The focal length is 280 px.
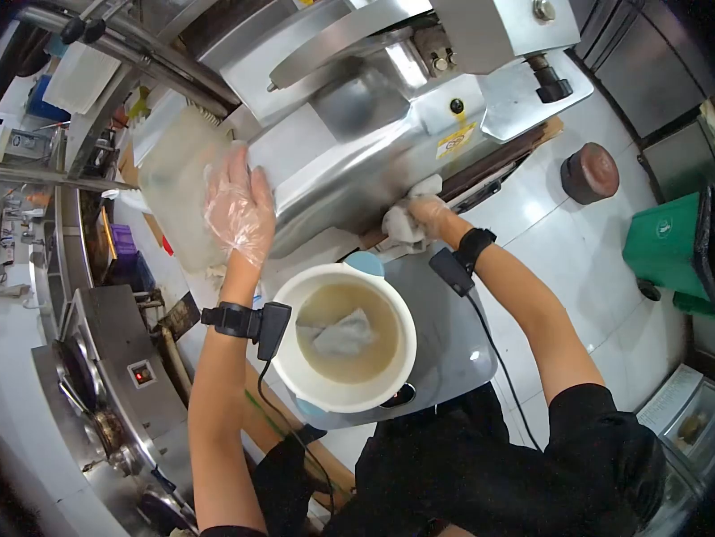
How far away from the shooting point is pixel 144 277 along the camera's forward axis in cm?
163.5

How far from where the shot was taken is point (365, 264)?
423mm

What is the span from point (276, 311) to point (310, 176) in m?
0.17

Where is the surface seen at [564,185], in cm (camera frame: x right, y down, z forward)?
(107.3, -43.5, 107.5)

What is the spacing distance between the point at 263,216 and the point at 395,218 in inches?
9.31

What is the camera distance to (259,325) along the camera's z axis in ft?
1.00

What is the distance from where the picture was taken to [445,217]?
0.39 meters

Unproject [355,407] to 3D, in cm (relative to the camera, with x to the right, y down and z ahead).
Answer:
(-0.1, 23.5, 42.5)

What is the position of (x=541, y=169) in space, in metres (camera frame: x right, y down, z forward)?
(0.940, -0.506, 1.098)

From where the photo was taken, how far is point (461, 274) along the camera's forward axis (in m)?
0.37

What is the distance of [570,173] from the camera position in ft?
3.39

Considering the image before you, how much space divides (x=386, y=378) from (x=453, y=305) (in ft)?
0.58

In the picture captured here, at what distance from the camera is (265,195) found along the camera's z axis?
0.30 m

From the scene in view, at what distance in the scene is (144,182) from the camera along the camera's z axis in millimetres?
629

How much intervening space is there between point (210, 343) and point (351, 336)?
262mm

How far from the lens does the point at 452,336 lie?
1.562 feet

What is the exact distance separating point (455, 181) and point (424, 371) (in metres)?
0.41
